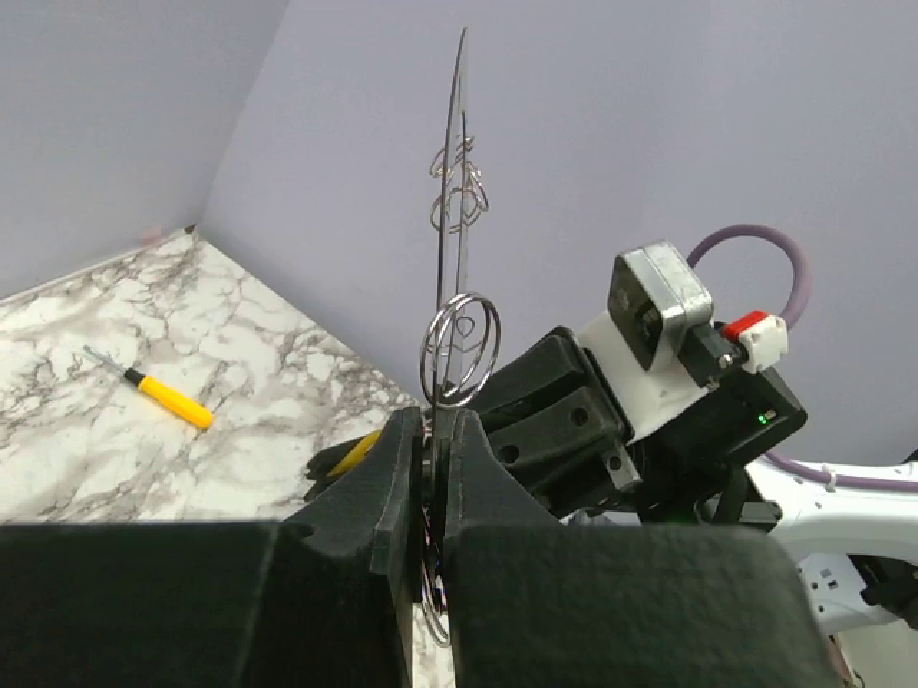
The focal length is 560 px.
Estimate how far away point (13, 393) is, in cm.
51.5
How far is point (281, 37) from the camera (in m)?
0.696
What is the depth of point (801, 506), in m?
0.352
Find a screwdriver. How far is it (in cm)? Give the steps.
Position in the image: (174, 400)
Edges: (84, 347), (212, 423)
Apparent size = sqrt((212 - 84)**2 + (423 - 347)**2) = 149 px
Real size ~ 15.3 cm
Depth = focal length * real size / apparent size = 560 * 15.3 / 149 = 57.5 cm
